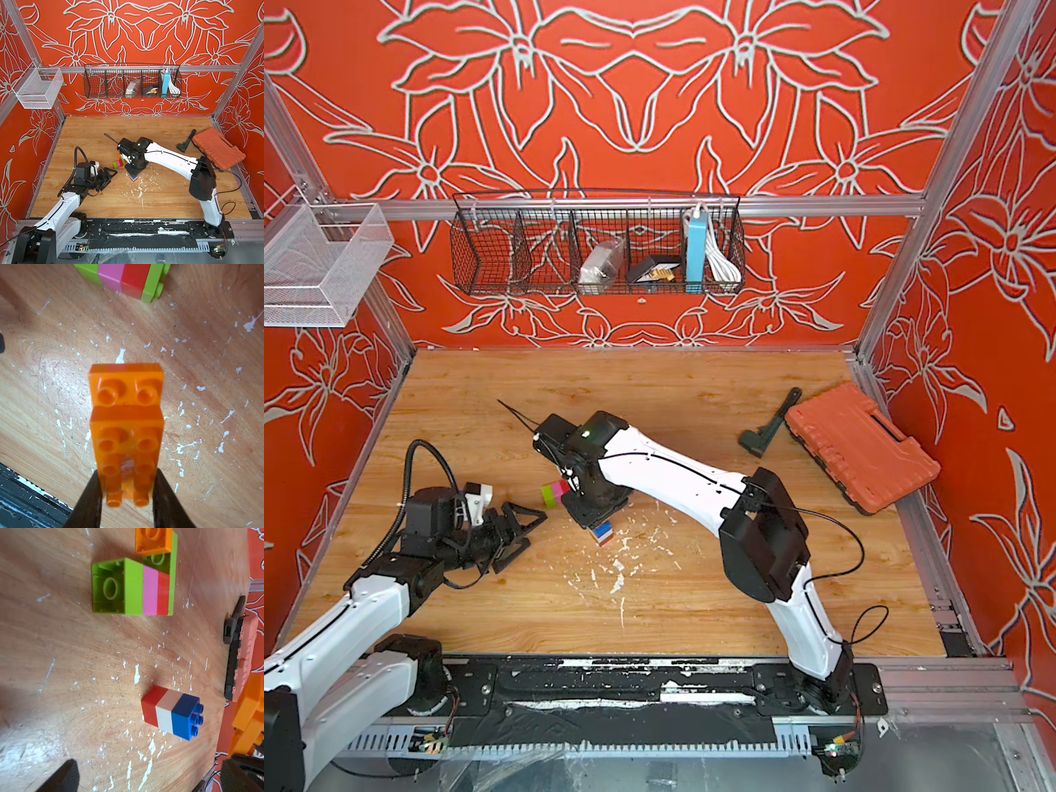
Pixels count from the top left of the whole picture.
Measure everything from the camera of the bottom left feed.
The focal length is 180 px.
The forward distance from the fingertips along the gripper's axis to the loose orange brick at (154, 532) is 4.6 inches.
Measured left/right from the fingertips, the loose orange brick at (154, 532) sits 0.2 inches to the right.
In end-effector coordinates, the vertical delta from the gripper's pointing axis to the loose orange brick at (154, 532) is 4.4 inches up.
